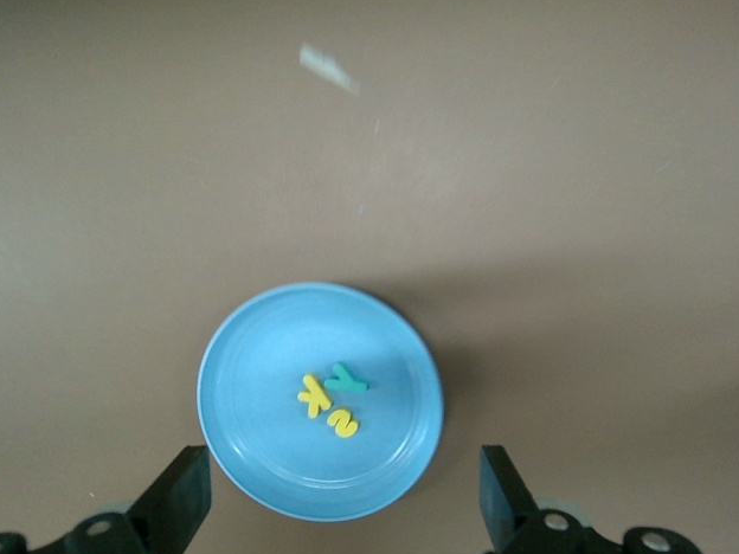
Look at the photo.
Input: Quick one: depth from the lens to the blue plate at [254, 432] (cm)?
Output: 38.7 centimeters
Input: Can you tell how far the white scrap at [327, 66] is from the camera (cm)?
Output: 35.7 centimeters
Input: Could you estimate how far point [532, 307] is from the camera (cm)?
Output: 36.3 centimeters
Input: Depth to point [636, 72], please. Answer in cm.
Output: 33.6 centimeters
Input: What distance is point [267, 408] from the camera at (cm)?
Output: 38.5 centimeters
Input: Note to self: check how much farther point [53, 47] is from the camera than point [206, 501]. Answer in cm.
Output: 22.7 centimeters
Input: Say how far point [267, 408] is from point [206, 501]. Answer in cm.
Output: 24.2 centimeters
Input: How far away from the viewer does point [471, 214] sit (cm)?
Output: 35.9 centimeters
